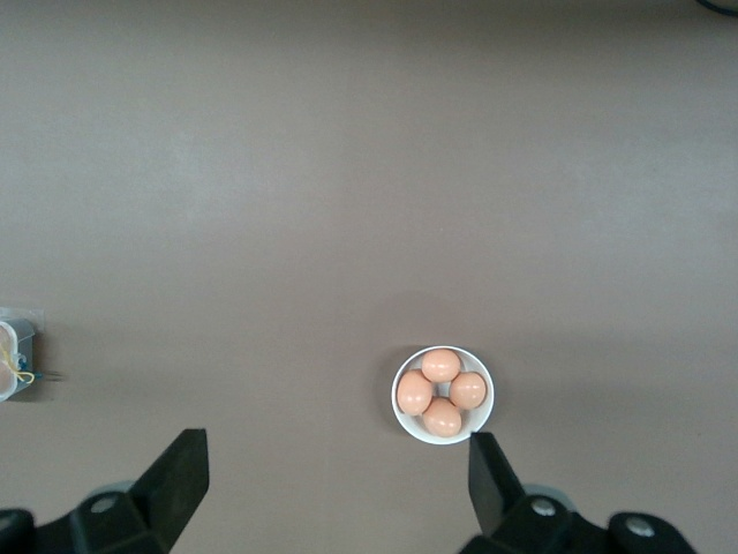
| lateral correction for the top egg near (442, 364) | Right. |
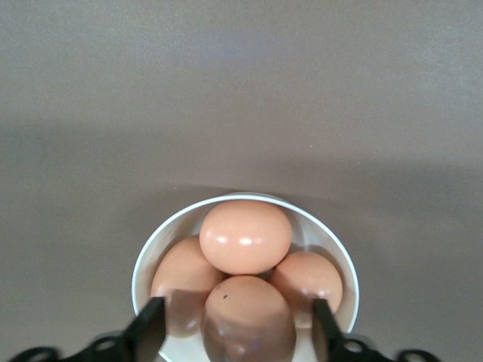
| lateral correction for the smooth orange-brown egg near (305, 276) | Right. |
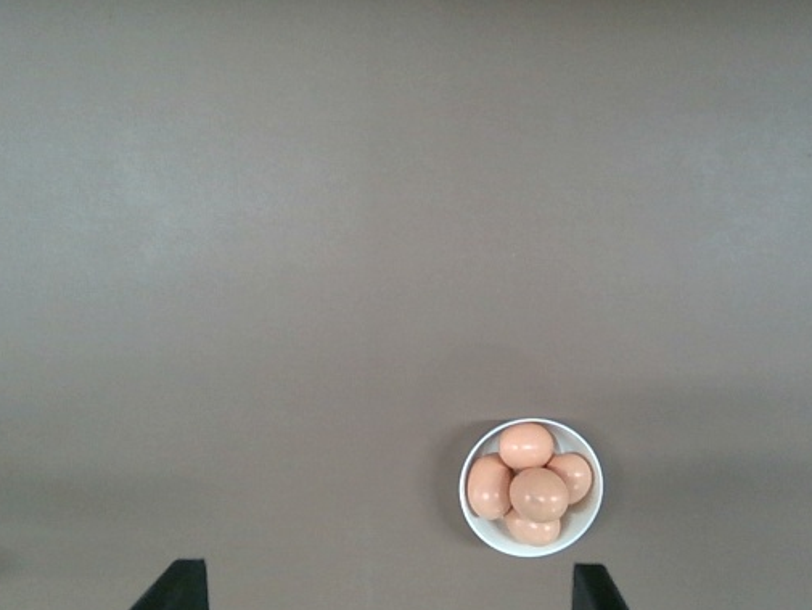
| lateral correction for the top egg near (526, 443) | Right. |
